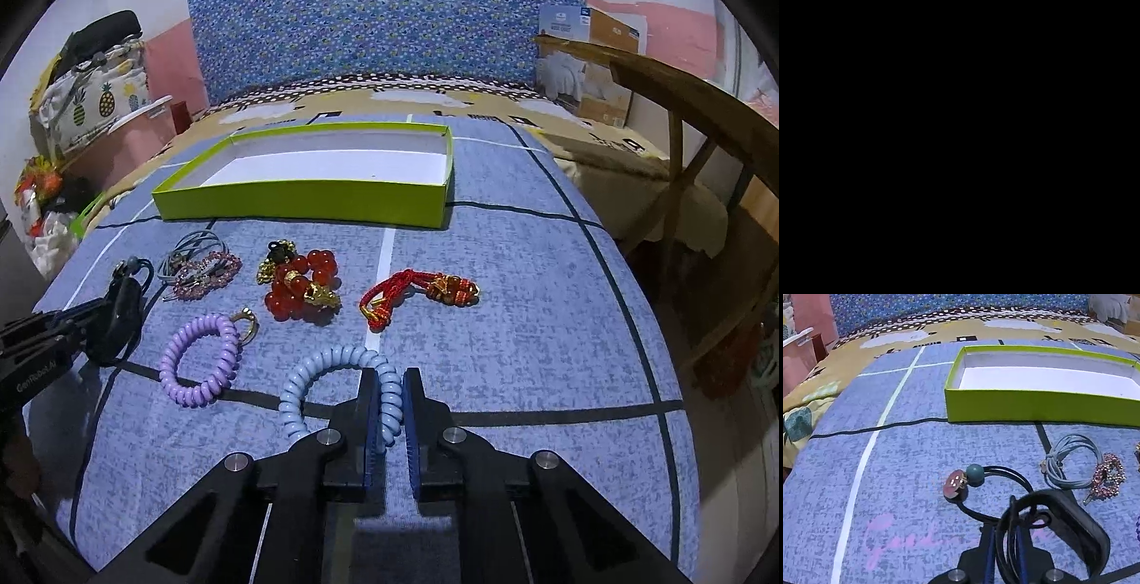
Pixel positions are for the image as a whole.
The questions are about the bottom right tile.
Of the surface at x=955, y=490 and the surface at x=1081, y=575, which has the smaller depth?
The surface at x=1081, y=575.
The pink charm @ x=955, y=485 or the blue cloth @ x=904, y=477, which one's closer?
The pink charm.
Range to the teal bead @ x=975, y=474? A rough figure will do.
15 centimetres.
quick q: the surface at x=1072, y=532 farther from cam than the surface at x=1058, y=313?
No.
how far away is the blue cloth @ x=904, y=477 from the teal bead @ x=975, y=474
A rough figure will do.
5 centimetres.
